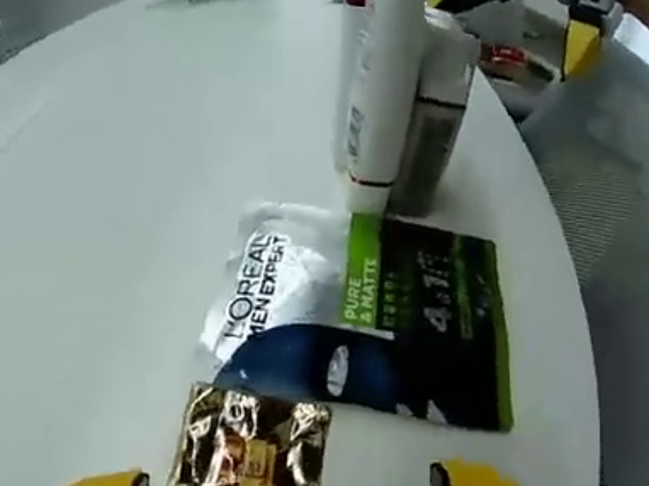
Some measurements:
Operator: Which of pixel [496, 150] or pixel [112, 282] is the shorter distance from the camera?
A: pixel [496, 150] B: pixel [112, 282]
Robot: B
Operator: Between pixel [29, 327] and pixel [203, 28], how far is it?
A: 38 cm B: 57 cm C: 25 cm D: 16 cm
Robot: B
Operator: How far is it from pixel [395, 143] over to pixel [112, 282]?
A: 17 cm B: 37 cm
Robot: A
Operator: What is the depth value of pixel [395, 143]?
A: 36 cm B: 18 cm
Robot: B
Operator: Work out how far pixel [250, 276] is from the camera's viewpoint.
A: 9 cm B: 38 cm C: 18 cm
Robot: C
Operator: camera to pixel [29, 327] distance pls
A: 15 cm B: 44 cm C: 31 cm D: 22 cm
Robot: A
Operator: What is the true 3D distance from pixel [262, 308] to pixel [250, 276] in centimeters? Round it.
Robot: 2 cm
